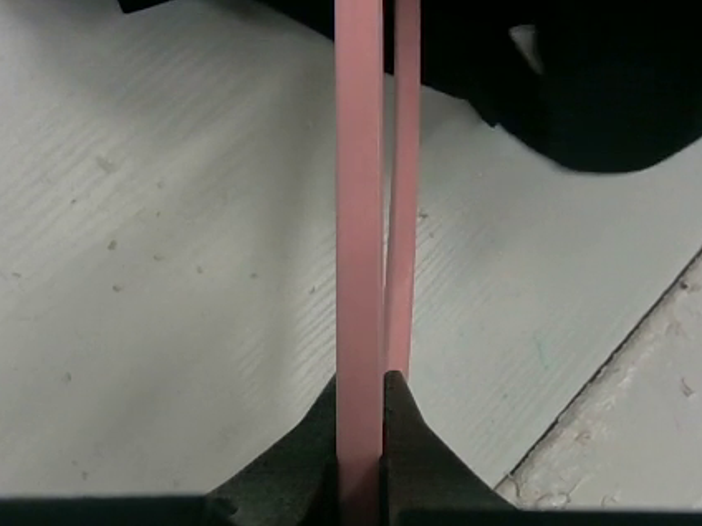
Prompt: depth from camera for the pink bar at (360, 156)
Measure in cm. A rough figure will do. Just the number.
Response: 10

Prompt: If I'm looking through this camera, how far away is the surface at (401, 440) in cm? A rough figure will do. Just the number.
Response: 10

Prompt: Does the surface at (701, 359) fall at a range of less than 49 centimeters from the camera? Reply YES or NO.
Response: YES.

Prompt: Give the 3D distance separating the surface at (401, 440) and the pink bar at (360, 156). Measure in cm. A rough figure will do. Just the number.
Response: 4

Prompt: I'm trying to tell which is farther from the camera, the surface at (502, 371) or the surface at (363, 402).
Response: surface at (502, 371)

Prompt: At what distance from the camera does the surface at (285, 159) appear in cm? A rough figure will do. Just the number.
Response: 26

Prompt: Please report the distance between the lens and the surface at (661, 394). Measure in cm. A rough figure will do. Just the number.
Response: 30

